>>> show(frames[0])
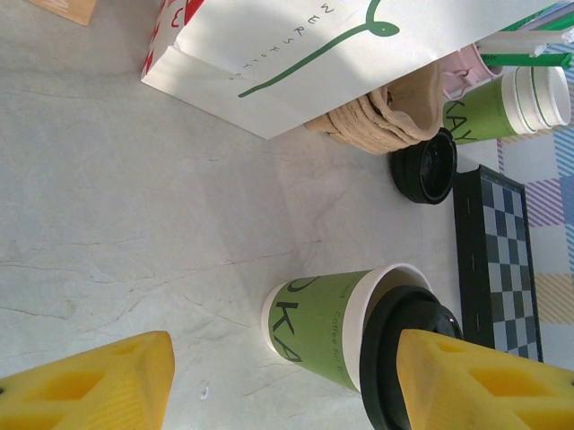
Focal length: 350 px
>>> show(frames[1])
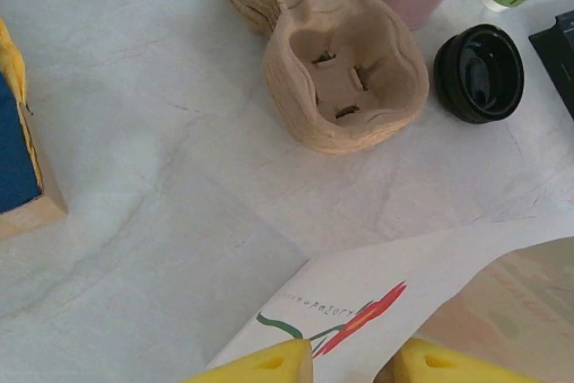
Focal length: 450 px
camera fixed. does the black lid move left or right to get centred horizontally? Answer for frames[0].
left
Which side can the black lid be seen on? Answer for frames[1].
right
